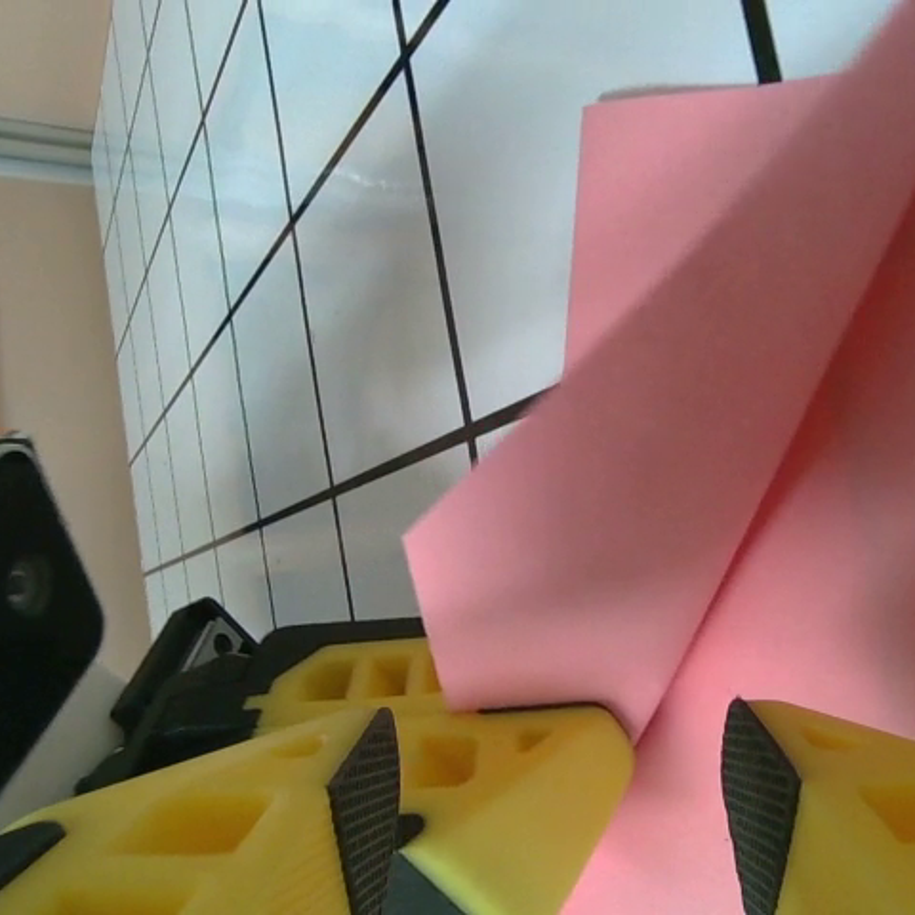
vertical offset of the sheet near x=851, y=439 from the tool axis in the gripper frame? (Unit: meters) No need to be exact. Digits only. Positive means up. 0.03
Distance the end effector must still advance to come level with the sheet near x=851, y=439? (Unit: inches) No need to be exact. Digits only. 1
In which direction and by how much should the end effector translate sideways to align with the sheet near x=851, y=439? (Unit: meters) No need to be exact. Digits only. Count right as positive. 0.04
